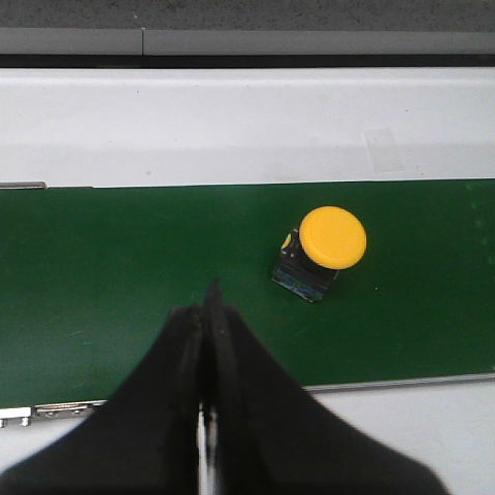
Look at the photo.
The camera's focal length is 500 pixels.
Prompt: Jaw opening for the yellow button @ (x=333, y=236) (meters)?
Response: 0.038 meters

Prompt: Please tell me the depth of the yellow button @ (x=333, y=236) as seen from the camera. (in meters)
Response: 0.298 meters

